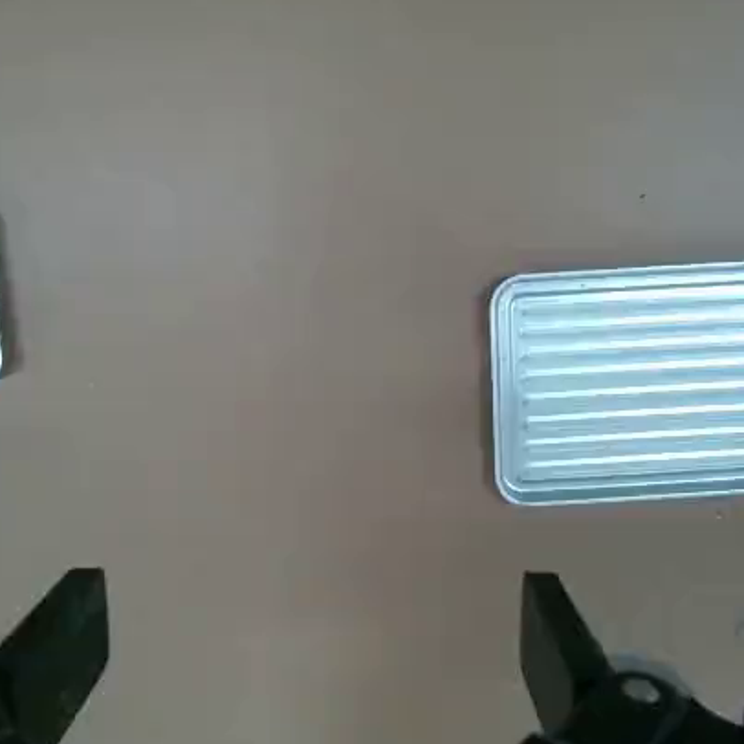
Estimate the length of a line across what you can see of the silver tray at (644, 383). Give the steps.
Actual size ≈ 19.7 cm
Edge pixels: (641, 268), (654, 496)
Size in pixels = √((654 - 641)² + (496 - 268)²) = 228 px
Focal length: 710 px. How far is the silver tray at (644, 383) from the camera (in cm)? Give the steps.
Depth = focal length · actual size / size in pixels = 710 · 19.7 / 228 = 61.3 cm
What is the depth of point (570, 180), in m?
0.580
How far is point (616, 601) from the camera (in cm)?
63.5
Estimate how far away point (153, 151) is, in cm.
57.9
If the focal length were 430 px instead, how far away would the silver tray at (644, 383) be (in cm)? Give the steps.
Depth = focal length · actual size / size in pixels = 430 · 19.7 / 228 = 37.2 cm
